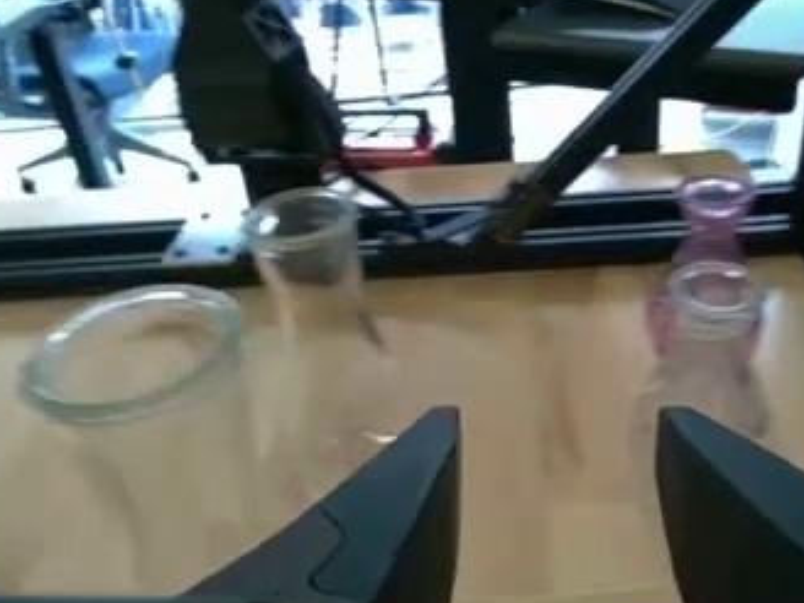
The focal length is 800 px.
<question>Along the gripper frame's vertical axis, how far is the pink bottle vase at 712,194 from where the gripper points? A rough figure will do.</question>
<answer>Down 0.03 meters.</answer>
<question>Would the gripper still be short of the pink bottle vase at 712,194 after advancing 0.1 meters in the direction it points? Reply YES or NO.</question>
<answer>YES.</answer>
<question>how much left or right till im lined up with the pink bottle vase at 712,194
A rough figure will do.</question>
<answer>Right 0.10 meters.</answer>
